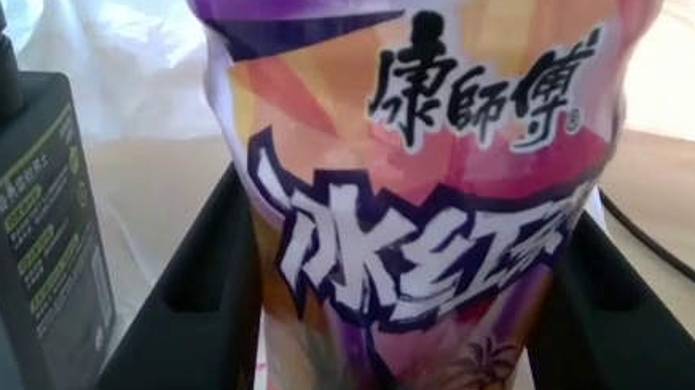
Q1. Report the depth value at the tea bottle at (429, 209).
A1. Depth: 66 mm.

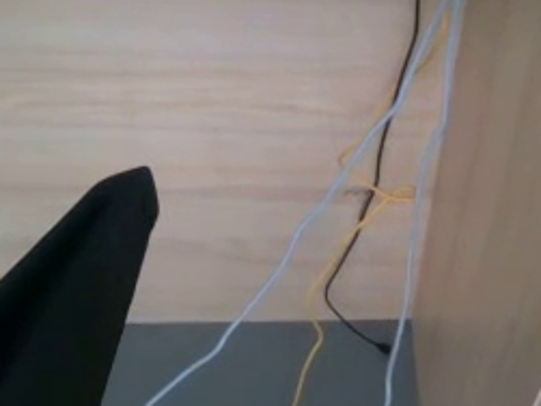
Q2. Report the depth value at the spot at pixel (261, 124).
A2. Depth: 971 mm.

